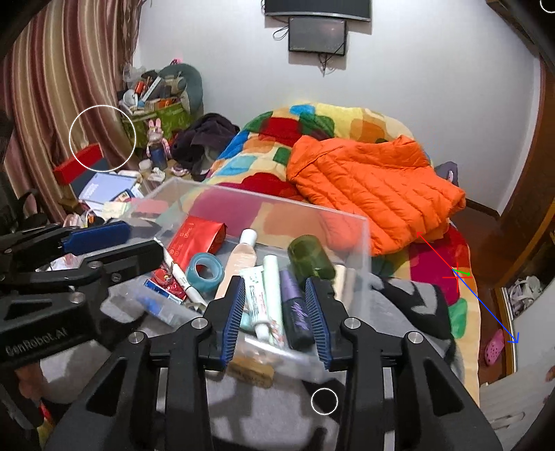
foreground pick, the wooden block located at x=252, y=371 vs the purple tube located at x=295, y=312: The wooden block
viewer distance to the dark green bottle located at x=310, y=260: 21 centimetres
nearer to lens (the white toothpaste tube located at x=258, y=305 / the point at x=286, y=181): The white toothpaste tube located at x=258, y=305
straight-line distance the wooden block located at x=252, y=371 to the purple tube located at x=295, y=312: 7 centimetres
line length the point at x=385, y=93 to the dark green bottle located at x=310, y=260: 161 centimetres
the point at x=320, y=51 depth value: 105 centimetres
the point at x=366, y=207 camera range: 42 centimetres
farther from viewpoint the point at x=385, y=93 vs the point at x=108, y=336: The point at x=385, y=93
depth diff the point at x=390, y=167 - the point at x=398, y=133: -17 centimetres
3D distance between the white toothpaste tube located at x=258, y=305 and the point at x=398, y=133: 83 centimetres
